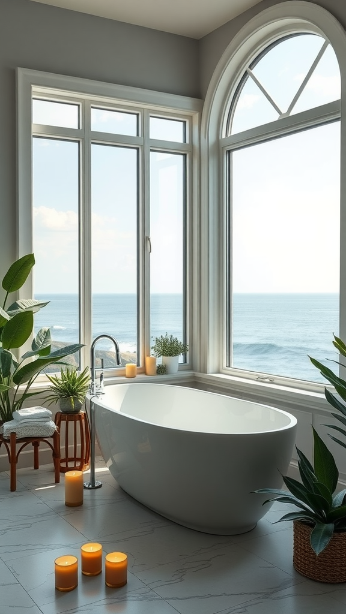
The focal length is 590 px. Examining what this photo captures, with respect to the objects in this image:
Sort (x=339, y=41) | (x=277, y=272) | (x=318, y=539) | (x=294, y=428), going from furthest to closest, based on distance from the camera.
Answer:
(x=277, y=272) → (x=339, y=41) → (x=294, y=428) → (x=318, y=539)

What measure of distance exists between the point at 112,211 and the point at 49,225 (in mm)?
516

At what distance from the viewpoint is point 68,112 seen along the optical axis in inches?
171

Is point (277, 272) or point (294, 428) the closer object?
point (294, 428)

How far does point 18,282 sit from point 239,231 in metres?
1.73

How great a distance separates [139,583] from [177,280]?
277 centimetres

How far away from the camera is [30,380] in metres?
4.00

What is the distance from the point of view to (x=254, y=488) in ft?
9.14

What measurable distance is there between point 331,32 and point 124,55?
64.5 inches

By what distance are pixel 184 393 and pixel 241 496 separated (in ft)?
4.30

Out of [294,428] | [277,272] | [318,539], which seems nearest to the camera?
[318,539]

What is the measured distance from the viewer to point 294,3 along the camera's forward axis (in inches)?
149

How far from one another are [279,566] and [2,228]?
2722mm

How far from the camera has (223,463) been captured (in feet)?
9.02

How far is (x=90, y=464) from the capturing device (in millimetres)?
4023

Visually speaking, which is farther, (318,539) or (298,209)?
(298,209)

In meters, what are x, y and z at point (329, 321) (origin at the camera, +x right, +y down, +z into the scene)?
(0.99, 0.09, 3.74)

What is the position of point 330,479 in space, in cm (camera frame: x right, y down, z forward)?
(68, 75, 256)

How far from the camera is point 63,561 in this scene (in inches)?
96.3

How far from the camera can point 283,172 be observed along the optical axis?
13.4ft

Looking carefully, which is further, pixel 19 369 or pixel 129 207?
pixel 129 207

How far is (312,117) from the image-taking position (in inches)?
148

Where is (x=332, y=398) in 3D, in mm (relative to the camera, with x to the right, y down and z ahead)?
(696, 400, 2586)
